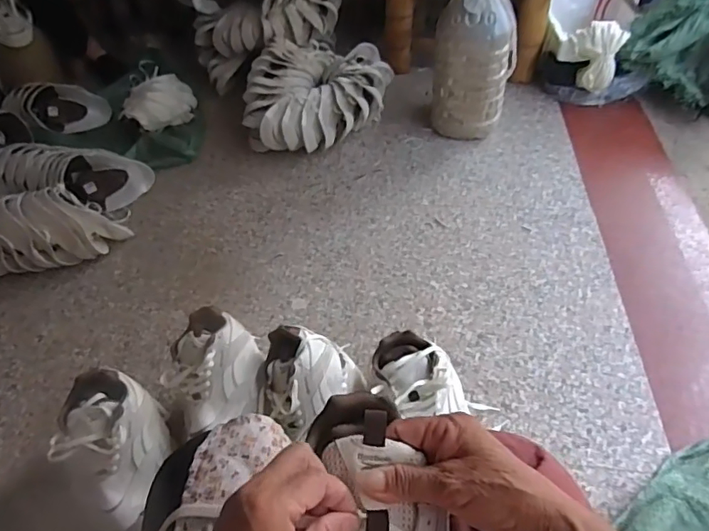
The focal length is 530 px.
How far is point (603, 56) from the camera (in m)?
1.405
